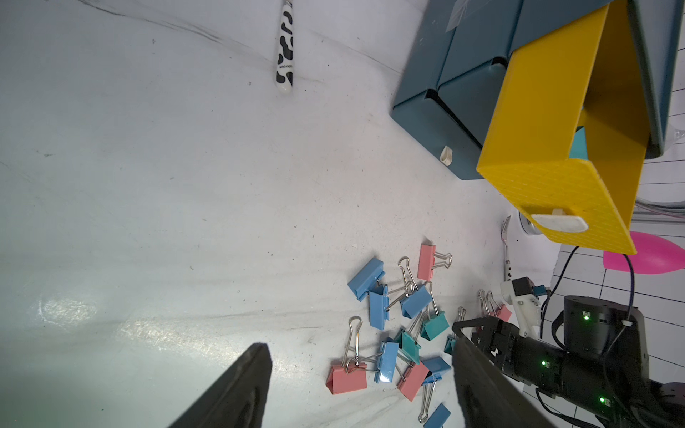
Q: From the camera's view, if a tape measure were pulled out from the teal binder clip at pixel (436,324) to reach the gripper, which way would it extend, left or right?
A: left
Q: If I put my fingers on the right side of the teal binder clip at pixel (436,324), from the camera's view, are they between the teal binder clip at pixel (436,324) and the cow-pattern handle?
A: no
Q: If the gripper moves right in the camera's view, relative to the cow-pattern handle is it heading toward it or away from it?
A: away from it
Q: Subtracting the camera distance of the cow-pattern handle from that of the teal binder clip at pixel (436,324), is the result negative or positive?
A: positive
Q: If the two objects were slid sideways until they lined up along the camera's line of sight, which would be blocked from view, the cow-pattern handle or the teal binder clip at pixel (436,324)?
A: the teal binder clip
